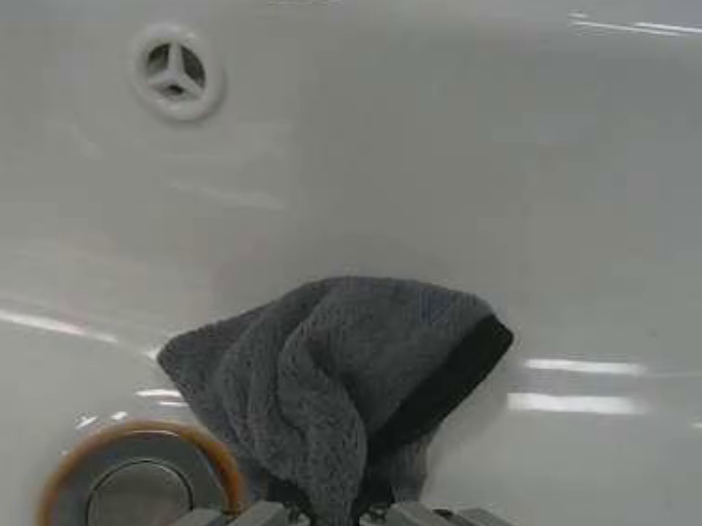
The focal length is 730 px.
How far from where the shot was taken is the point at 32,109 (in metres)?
0.241

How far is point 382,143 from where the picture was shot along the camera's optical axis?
0.745 ft

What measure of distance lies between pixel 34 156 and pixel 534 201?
16.8 cm

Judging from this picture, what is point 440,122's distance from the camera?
222 mm

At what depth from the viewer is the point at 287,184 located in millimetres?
239

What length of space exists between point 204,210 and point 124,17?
65mm

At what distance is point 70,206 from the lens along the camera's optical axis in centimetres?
25.6

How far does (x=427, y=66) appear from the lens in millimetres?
216

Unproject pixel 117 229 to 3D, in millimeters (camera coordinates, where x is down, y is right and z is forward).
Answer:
(-12, -84, 258)

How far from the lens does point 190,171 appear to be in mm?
243

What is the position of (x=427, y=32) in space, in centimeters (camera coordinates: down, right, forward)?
(-6.4, 2.1, 21.3)

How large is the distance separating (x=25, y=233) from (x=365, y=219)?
12.8 cm

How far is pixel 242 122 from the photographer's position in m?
0.232

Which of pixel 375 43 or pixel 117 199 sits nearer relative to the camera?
pixel 375 43

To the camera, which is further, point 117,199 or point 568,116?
point 117,199

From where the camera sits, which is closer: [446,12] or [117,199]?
[446,12]
